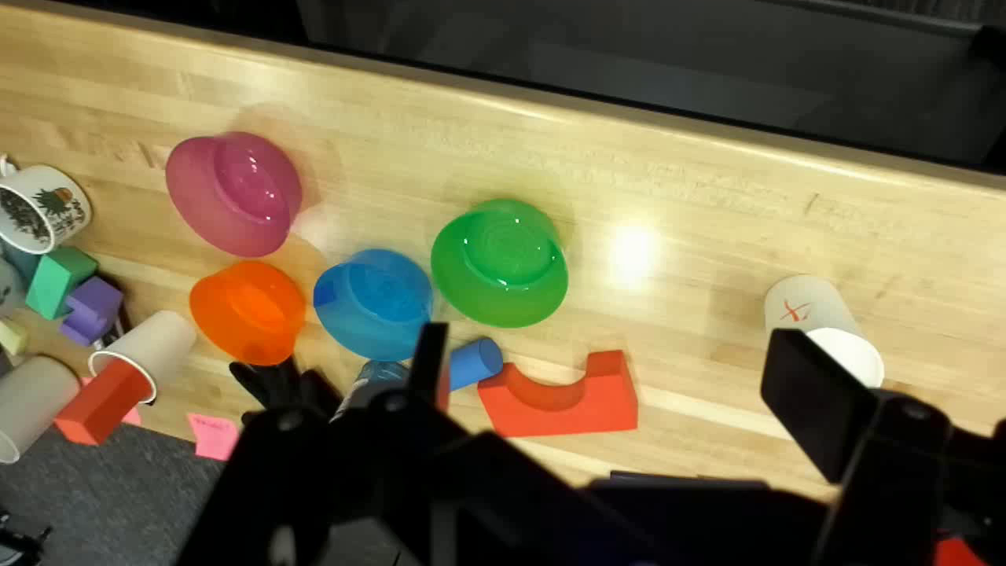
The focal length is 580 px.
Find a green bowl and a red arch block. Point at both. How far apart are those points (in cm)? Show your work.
Green bowl: pixel (501, 276), depth ~ 54.1 cm
Red arch block: pixel (532, 409), depth ~ 58.7 cm
Difference in the image plane ~ 13.9 cm
Depth difference = 58.7 - 54.1 = 4.6 cm
Straight-line distance = sqrt(difference in the image plane**2 + depth difference**2) = sqrt(13.9**2 + 4.6**2) = 14.6 cm
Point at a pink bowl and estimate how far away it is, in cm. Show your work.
Position in the image: (236, 193)
Opposite edges: (168, 161), (295, 216)
Apparent size = sqrt((295 - 168)**2 + (216 - 161)**2) = 138 px
True size ~ 12.3 cm
Depth = focal length * true size / apparent size = 580 * 12.3 / 138 = 51.7 cm
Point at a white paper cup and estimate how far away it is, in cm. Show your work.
Position in the image: (155, 344)
Opposite edges: (130, 331), (164, 383)
Apparent size = sqrt((164 - 130)**2 + (383 - 331)**2) = 62 px
True size ~ 7.1 cm
Depth = focal length * true size / apparent size = 580 * 7.1 / 62 = 66.4 cm
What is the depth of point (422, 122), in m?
0.472
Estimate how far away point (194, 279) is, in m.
0.642
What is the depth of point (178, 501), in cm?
265.7
